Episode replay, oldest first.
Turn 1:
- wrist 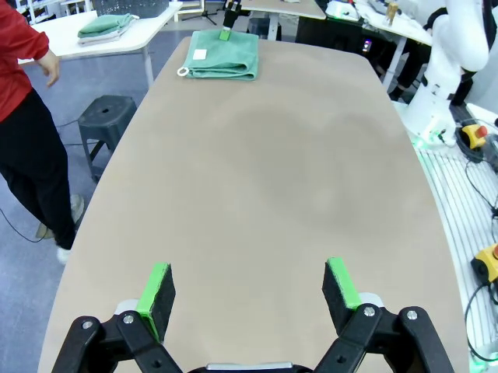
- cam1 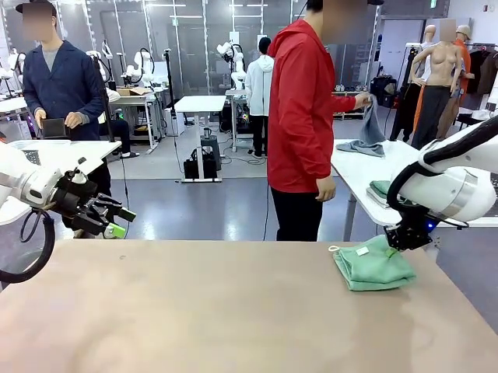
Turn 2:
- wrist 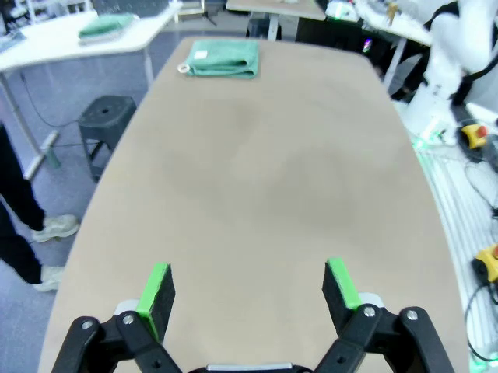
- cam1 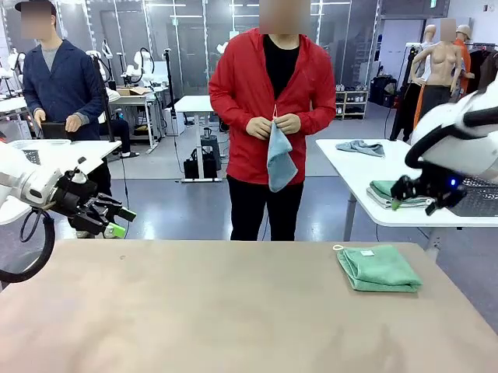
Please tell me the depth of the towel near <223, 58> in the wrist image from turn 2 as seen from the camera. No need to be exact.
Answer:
65 cm
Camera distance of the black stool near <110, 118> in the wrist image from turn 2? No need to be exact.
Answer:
123 cm
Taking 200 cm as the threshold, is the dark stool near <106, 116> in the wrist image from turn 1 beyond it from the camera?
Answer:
no
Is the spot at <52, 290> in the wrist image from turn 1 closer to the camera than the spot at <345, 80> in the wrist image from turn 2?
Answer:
no
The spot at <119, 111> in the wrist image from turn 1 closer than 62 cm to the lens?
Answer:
no
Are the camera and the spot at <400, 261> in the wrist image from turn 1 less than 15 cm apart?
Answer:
no
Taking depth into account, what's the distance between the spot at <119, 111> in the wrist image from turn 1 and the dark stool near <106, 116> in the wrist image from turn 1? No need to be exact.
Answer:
7 cm
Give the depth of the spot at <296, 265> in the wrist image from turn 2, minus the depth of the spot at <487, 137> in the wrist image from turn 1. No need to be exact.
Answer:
-41 cm
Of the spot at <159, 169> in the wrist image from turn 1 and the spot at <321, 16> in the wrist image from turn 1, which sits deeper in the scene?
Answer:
the spot at <321, 16> in the wrist image from turn 1
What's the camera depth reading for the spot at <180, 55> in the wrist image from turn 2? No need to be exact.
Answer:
72 cm
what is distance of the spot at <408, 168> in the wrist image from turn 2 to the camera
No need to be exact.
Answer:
50 cm
